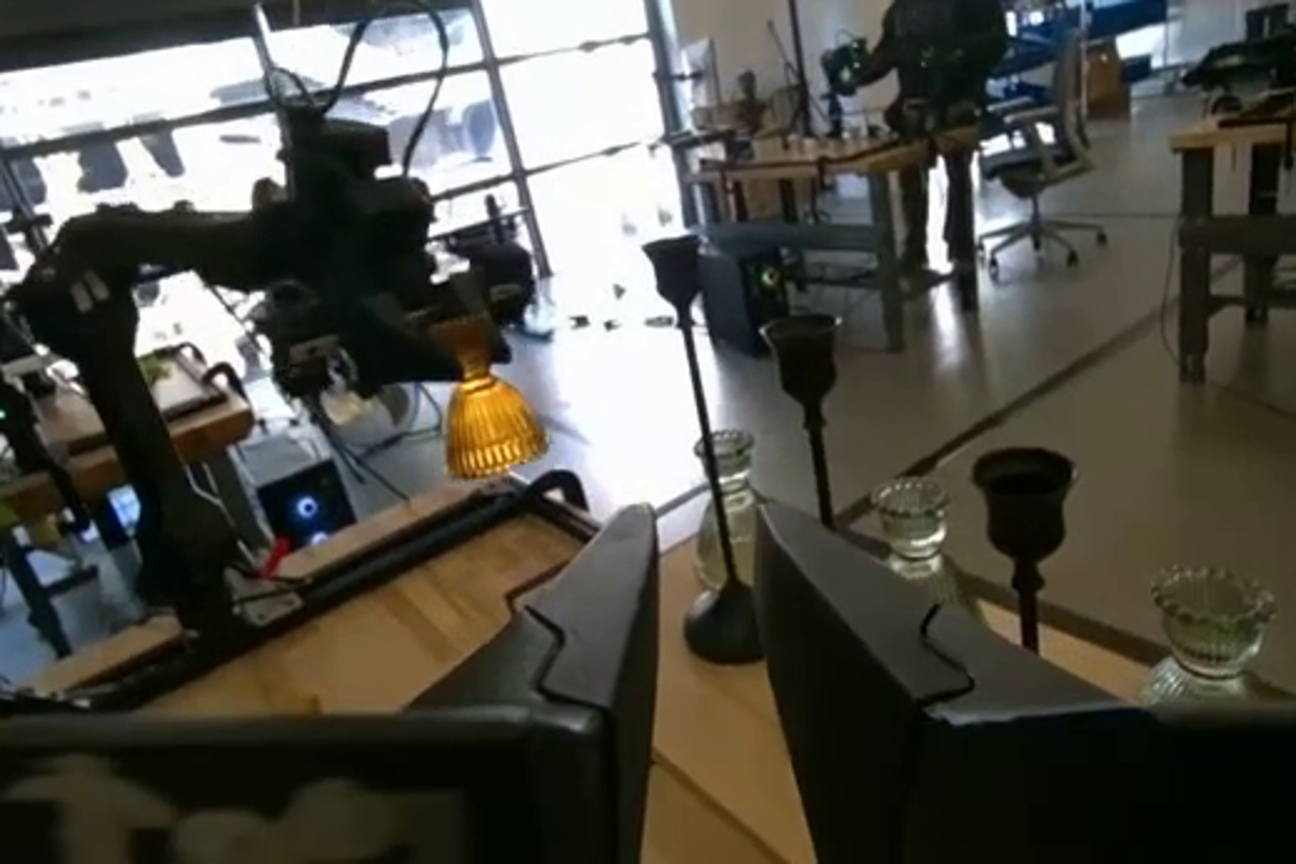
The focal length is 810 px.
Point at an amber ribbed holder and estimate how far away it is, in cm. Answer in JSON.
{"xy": [495, 438], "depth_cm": 48.8}
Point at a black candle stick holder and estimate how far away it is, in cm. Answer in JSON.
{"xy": [802, 335], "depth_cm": 32.4}
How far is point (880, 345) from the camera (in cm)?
362.8
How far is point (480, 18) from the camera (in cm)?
482.2
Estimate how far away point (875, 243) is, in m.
3.48
